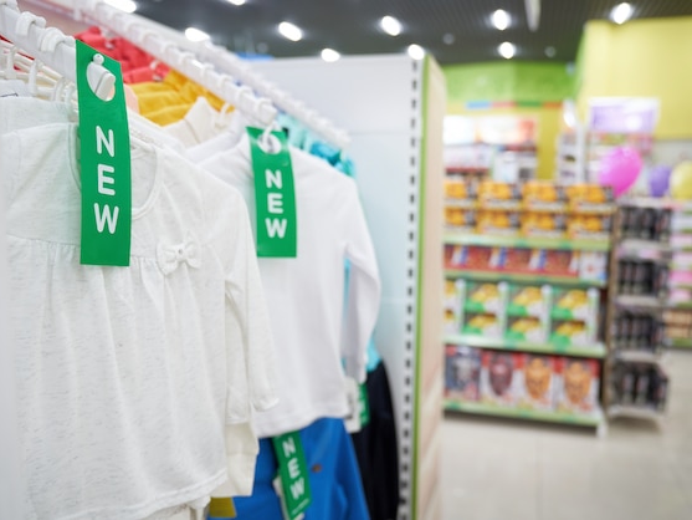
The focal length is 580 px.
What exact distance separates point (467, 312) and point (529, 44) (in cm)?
755

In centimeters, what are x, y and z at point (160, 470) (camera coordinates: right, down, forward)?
(-27, 30, 83)

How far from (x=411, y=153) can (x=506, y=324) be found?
2836mm

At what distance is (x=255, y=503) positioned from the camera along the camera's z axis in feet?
4.03

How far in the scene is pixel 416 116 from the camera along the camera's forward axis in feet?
5.67

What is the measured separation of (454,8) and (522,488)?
7055mm

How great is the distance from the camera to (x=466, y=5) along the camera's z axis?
26.8 ft

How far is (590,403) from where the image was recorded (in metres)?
4.04

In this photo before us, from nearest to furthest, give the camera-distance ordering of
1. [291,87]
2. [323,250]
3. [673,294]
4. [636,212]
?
[323,250], [291,87], [636,212], [673,294]

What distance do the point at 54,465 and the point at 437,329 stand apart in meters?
1.69

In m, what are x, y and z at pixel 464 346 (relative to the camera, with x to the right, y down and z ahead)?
(0.88, 0.64, 4.28)

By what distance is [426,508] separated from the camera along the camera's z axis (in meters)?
2.12

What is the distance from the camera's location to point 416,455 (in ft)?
6.10

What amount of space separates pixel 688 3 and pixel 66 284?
30.1ft

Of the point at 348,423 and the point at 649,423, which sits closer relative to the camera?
the point at 348,423

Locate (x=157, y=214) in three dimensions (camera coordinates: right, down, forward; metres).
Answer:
(-0.27, -0.07, 0.83)

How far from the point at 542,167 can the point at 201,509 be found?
37.5ft

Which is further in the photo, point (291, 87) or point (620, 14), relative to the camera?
point (620, 14)

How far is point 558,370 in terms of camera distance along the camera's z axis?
4.11 meters

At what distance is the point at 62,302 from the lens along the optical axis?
0.69 meters

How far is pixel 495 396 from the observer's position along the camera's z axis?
422cm

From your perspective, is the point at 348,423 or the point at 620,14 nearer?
the point at 348,423

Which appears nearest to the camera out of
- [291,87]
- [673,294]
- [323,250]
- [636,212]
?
[323,250]
